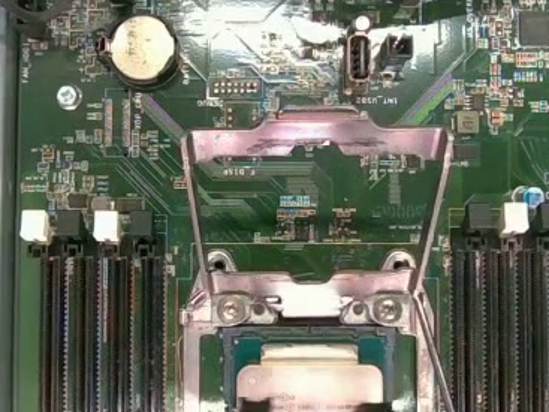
Input: I'd like the distance from the camera to the metal-framed dark socket at (243,310). In centimeters, please. Just the number.
Output: 17.7
Input: Estimate how far from the lens point (9,382) is. In centimeters, please. Just the number.
Output: 18.2
Input: Tell me the distance from the viewpoint to the cpu at (313,378). In centimeters, please. Just the number.
Output: 17.4
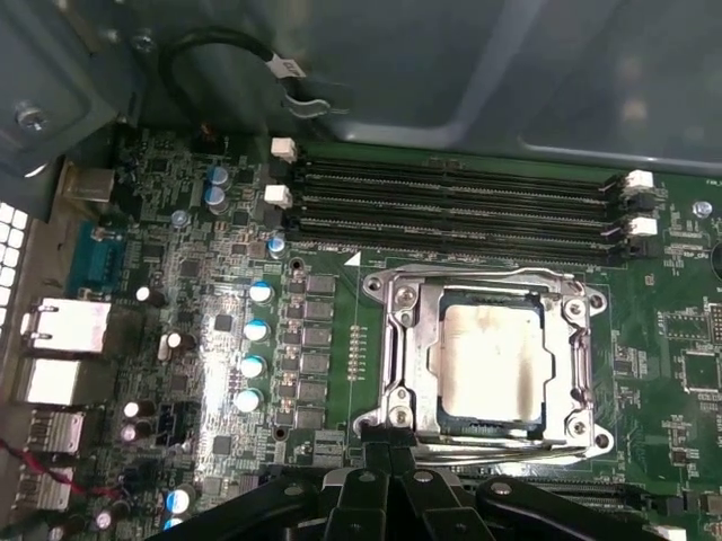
Input: I'd like the distance from the camera to the cpu at (498,360). In centimeters, please. Just the number.
Output: 17.4
Input: Estimate how far from the lens point (85,158) is. In centimeters, please. Just the number.
Output: 17.1
Input: Tell me the distance from the viewpoint to point (466,459). In centimeters, please. Just the number.
Output: 17.1
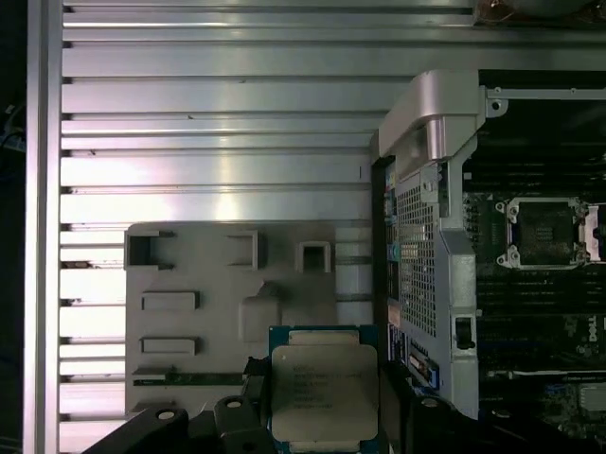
Input: I'd like the distance from the camera to the cpu at (324,392). In centimeters, please. Just the number.
Output: 14.3
Input: Estimate how far from the lens the fixture plate at (189,273) is. In centimeters, please. Just the number.
Output: 38.9
Input: Tell me the distance from the viewpoint to point (144,47). In centimeters, please. Just the number.
Output: 40.4
